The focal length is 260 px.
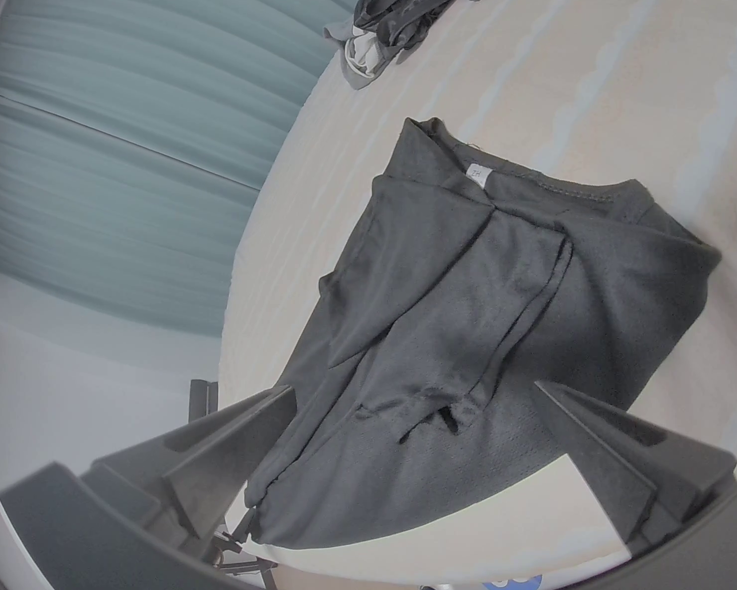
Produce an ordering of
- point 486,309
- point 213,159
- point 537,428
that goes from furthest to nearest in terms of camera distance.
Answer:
point 213,159 > point 486,309 > point 537,428

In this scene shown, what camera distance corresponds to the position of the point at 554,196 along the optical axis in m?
0.102

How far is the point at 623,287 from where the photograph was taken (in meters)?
0.069

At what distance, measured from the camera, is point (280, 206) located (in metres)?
0.661

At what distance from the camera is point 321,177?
0.416 meters

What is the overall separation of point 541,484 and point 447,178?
18.0 cm

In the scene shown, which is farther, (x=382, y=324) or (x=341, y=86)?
(x=341, y=86)

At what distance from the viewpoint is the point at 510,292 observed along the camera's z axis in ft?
0.367

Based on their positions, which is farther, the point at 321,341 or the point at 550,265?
the point at 321,341

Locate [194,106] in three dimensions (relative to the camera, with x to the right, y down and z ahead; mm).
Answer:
(-1040, -1017, 1105)

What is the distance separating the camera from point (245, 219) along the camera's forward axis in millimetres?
1711

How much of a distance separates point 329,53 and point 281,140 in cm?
59.0

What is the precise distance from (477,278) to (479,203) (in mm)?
44

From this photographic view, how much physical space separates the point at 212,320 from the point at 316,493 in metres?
2.555

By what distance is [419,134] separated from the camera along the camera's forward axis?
0.179 m

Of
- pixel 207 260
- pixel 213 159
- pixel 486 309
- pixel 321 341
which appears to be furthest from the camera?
pixel 207 260

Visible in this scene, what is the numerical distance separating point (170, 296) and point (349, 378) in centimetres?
245.6

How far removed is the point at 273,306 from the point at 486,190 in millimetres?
440

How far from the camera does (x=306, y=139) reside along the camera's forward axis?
632mm

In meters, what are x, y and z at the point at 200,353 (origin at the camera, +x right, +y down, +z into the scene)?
(-1.603, 0.582, 2.274)

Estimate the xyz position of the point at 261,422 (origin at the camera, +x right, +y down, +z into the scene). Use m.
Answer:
(-0.035, 0.041, 0.078)

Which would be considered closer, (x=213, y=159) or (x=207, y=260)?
(x=213, y=159)

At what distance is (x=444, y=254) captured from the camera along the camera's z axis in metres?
0.147
